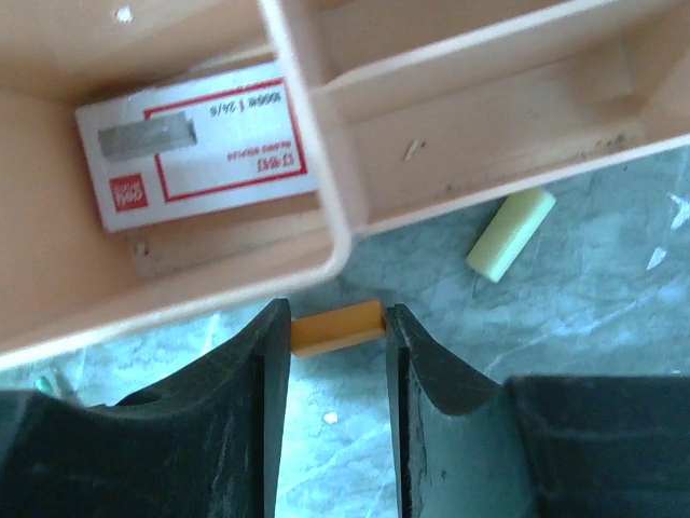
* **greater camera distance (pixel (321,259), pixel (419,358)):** pixel (419,358)
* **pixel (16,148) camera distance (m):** 0.12
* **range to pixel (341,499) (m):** 0.17
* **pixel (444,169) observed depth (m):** 0.13
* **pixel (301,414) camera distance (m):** 0.11
